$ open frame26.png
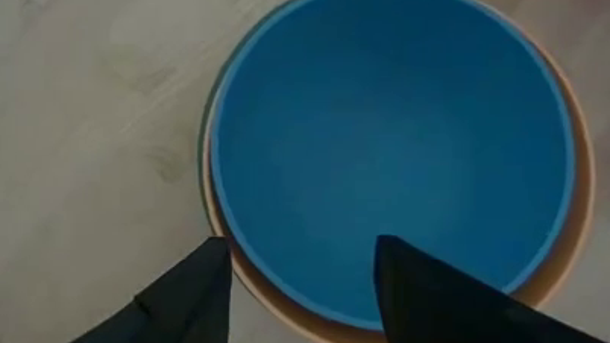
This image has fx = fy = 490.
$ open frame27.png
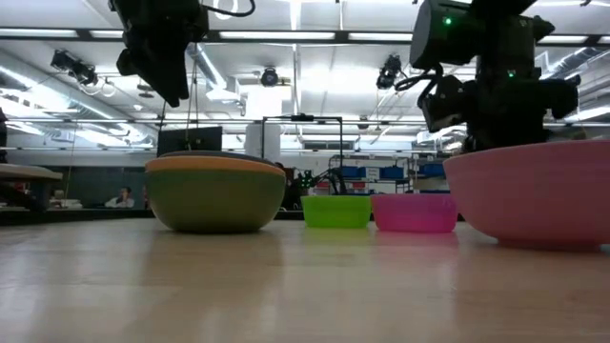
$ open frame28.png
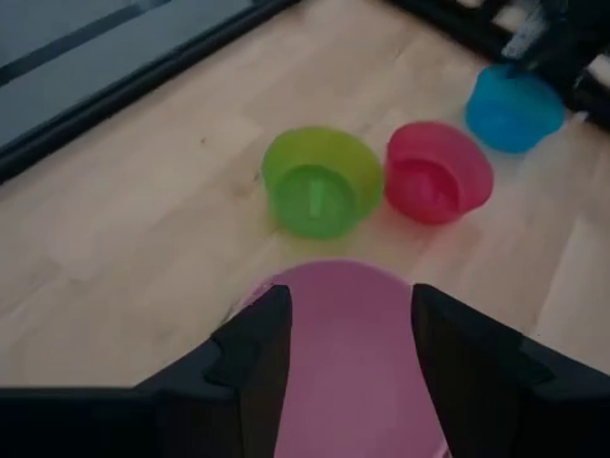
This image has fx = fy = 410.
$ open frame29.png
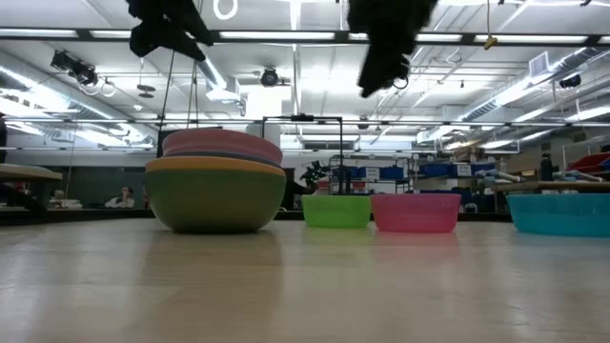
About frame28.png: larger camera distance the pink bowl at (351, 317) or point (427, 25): Point (427, 25)
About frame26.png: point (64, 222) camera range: 27.1 cm
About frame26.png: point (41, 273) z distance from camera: 26.6 cm
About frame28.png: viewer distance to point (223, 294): 36.6 cm
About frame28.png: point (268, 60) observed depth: 53.3 cm
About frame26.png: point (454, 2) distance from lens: 22.6 cm
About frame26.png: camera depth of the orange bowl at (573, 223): 22.0 cm
